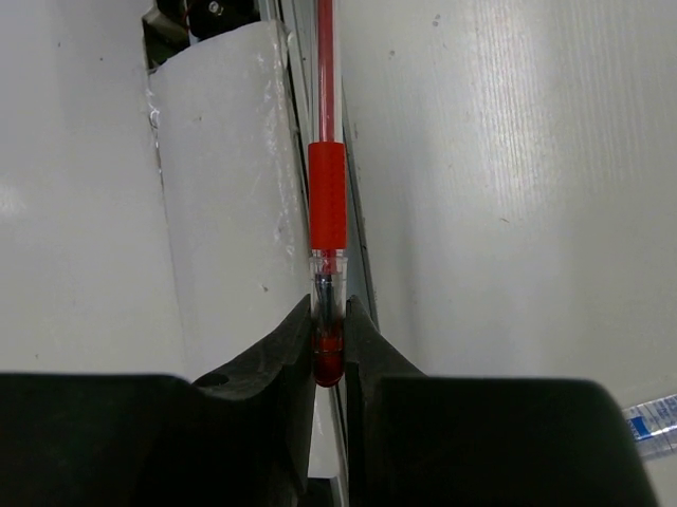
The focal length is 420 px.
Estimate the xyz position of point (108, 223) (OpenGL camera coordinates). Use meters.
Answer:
(-0.255, 0.029, -0.439)

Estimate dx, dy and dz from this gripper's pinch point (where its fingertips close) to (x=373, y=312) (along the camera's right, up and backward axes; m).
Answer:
(0.028, -0.032, -0.198)

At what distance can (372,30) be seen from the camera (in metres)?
0.338

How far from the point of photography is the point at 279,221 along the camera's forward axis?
0.365m

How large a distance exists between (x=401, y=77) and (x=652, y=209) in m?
0.204

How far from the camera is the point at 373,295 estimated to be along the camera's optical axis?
0.345 metres

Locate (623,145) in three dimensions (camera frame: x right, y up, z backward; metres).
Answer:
(0.189, 0.072, -0.282)

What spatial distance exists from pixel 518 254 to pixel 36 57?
55.1 cm

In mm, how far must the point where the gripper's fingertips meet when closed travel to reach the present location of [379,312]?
200

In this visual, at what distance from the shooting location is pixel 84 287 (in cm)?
45.4

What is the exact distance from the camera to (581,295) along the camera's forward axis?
293 millimetres

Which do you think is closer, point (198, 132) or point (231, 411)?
point (231, 411)

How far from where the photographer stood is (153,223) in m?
0.418

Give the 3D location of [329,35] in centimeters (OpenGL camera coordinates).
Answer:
(-0.5, 5.9, -11.2)

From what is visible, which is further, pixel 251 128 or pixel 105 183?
pixel 105 183

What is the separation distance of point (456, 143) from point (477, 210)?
0.179 ft

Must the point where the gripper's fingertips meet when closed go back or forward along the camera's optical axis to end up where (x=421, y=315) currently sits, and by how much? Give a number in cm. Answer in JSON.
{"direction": "forward", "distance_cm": 18.2}

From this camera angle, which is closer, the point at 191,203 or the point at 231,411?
the point at 231,411

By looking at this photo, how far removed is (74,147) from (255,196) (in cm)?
24.0

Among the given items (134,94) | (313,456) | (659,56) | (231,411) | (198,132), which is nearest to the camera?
(231,411)

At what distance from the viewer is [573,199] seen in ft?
0.960

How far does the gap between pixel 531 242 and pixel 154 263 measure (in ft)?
1.151

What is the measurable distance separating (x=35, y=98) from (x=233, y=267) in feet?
1.067

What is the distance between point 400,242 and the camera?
0.336m

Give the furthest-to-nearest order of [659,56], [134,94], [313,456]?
[134,94] → [313,456] → [659,56]

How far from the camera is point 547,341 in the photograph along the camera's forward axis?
0.301m

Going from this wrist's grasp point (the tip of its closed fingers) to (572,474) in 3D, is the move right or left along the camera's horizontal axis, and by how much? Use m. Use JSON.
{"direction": "right", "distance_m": 0.022}
